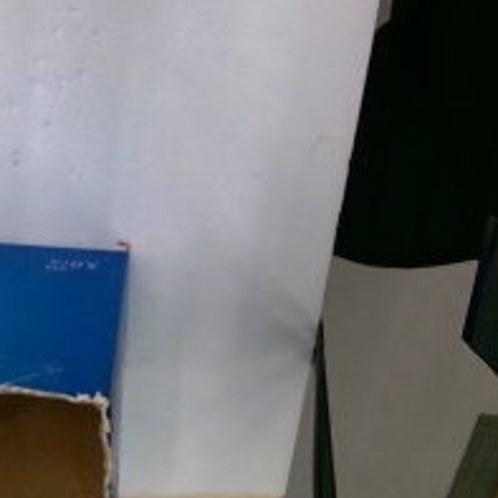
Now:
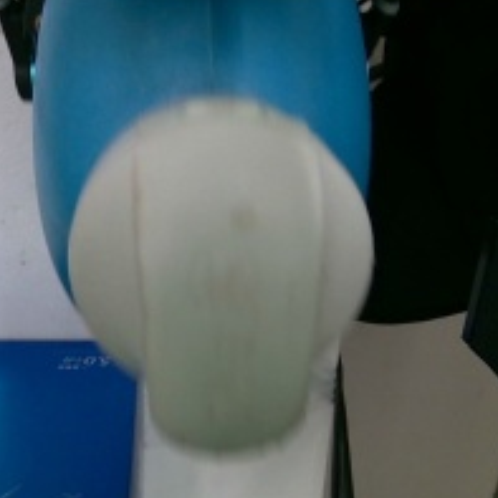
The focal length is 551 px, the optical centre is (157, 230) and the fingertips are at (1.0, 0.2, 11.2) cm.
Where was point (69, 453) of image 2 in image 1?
[52, 335]
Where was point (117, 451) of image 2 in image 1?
[101, 337]
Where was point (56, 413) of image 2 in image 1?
[41, 302]
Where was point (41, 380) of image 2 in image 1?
[28, 277]
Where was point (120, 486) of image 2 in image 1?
[102, 363]
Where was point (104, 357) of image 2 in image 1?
[92, 262]
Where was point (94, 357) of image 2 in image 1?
[81, 261]
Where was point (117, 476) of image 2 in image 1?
[99, 355]
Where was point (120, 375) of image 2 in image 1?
[107, 277]
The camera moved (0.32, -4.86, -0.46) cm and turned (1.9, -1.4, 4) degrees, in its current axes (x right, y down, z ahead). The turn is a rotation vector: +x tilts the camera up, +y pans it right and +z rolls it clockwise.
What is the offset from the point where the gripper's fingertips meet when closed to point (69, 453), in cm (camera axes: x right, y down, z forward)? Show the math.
Same point in image 1: (52, 335)
Lens distortion: small
Corrected for the turn = (52, 335) rotated by (-1.9, 1.4, -4) degrees = (73, 360)
Disparity in y = 360 - 453 = -93 px
Pixels from centre = 360 - 230 = 130 px
Depth = (focal length * move down - pixels from centre * move ahead) / disparity = (551 * (-4.86) - 130 * (-0.46)) / (-93) = (-2677.86 - (-59.8)) / (-93) = -2618.06 / (-93) = 28.2 cm
Right of the camera = (x - centre x) * depth / focal length = (69 - 157) * 28.2 / 551 = -4.5 cm
Down from the camera = (y - centre y) * depth / focal length = (453 - 230) * 28.2 / 551 = 11.4 cm
Offset = (right, down, depth) - fingertips = (-4.5, 11.4, 28.2) - (1.0, 0.2, 11.2) = (-5.5, 11.2, 17.0) cm
Would closing now pinch that exact spot? no
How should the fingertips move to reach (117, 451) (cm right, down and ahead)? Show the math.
Same point in image 1: (101, 337)
Lens distortion: small
Corrected for the turn = (101, 337) rotated by (-1.9, 1.4, -4) degrees = (122, 359)
Disparity in y = 359 - 451 = -92 px
Pixels from centre = 359 - 230 = 129 px
Depth = (focal length * move down - pixels from centre * move ahead) / disparity = (551 * (-4.86) - 129 * (-0.46)) / (-92) = (-2677.86 - (-59.34)) / (-92) = -2618.52 / (-92) = 28.5 cm
Right of the camera = (x - centre x) * depth / focal length = (117 - 157) * 28.5 / 551 = -2.1 cm
Down from the camera = (y - centre y) * depth / focal length = (451 - 230) * 28.5 / 551 = 11.4 cm
Offset = (right, down, depth) - fingertips = (-2.1, 11.4, 28.5) - (1.0, 0.2, 11.2) = (-3.1, 11.2, 17.3) cm
Would closing now pinch that exact spot? no
